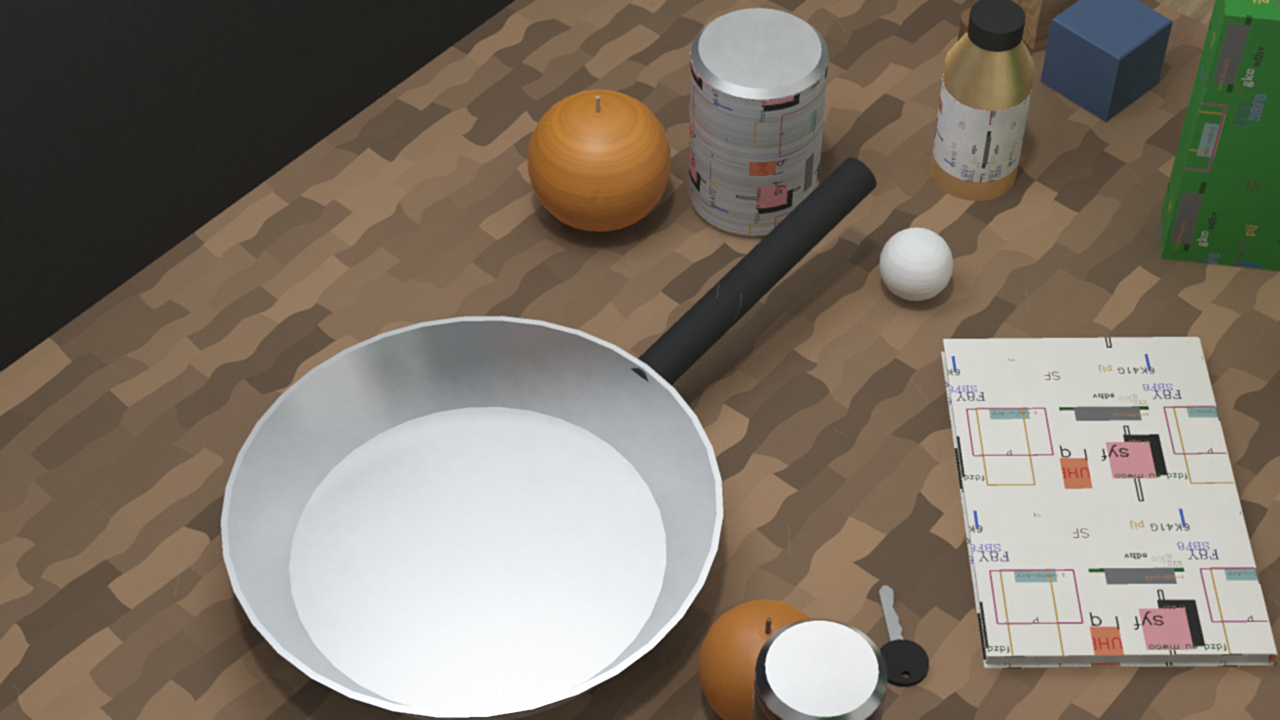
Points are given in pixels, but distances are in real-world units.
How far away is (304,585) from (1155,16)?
1.964ft

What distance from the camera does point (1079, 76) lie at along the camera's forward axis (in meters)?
1.238

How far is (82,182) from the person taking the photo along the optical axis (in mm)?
1204

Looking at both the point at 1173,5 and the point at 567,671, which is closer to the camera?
the point at 567,671

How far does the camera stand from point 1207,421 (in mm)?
1077

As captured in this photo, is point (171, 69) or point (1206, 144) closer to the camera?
point (1206, 144)

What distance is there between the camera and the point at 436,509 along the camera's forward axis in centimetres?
105.1

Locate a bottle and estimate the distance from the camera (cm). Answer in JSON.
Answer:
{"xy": [983, 104], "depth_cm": 114.5}

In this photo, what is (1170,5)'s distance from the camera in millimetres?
2507

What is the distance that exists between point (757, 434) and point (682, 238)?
0.484 feet

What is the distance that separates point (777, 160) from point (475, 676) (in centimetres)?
33.4

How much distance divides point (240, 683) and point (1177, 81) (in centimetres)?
66.7

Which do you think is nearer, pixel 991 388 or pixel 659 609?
pixel 659 609

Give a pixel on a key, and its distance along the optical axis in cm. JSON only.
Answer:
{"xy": [900, 648], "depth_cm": 99.6}

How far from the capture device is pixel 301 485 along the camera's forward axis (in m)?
1.052

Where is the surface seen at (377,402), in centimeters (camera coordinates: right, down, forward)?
(-13.5, 2.2, 107.9)

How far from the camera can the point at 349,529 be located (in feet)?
3.423

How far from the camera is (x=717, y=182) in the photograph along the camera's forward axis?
1155mm

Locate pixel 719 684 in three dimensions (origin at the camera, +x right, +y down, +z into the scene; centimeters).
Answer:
(3.6, 14.6, 94.0)
